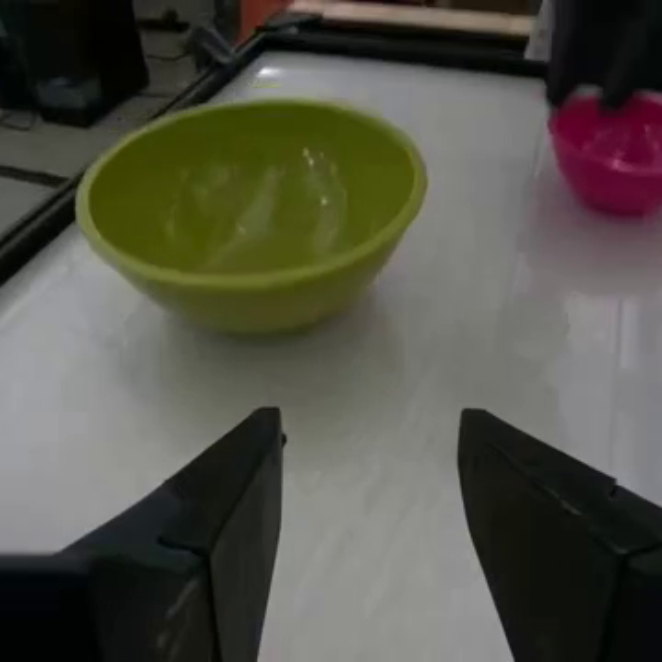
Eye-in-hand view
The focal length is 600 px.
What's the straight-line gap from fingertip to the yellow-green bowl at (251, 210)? 0.301 metres
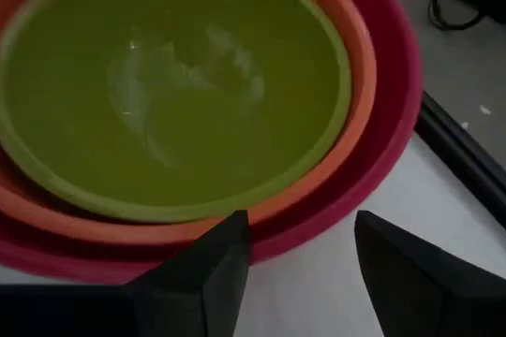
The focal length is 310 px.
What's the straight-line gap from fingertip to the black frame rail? 0.219 metres
